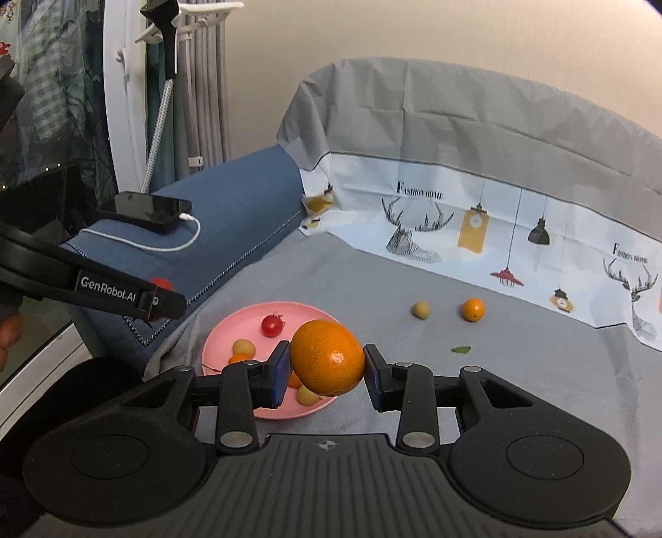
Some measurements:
Guess how far point 346,234 is from the lens. Round it. Say it as you would aloud.
Answer: Sixty-nine centimetres.
Measure the straight-line distance from point 520,105 to point 522,70. Round it. Say it as you would aloud.
Answer: Fourteen centimetres.
How far is point 460,206 from where the picture was taken? Round it. Say it as you would aloud.
Answer: Sixty-seven centimetres.
For my depth test, please say which of point 179,128 and point 255,344 is the farther object.
Answer: Point 179,128.
